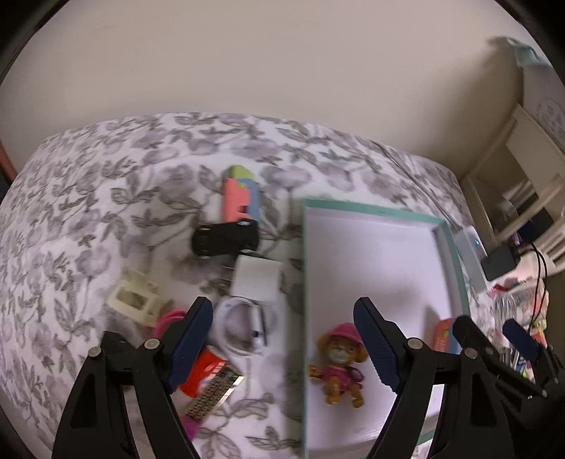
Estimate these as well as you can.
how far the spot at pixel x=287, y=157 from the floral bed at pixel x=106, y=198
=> about 29.2 cm
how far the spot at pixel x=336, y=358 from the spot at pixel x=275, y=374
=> about 6.1 cm
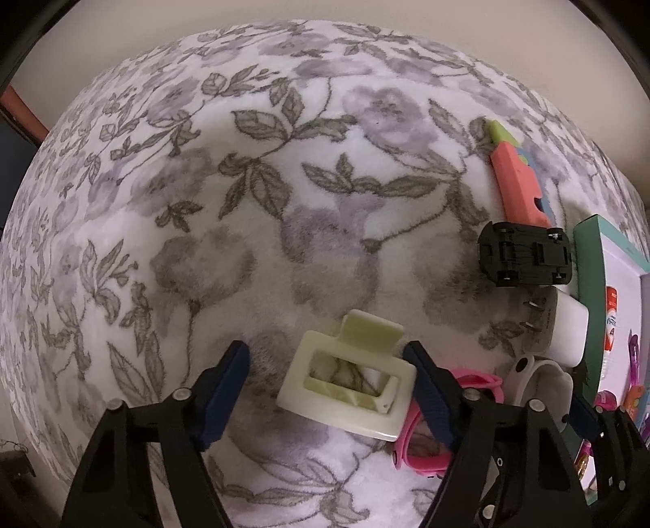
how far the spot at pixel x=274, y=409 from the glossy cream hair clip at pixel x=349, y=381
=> about 4.1 cm
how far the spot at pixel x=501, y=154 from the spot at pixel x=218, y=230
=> about 19.1 cm
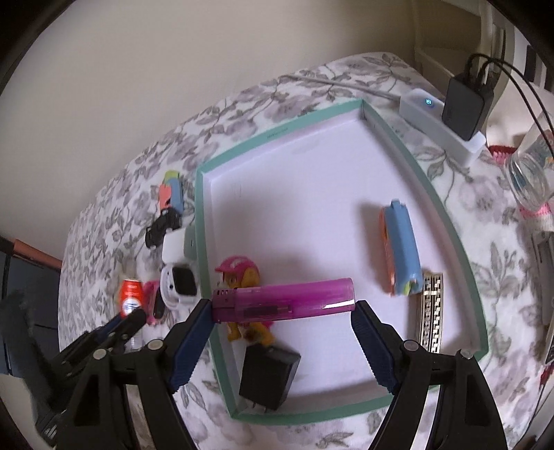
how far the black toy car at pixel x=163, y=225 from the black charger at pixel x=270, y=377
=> about 22.4 cm
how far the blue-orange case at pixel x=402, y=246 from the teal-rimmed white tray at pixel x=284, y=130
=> about 18.9 cm
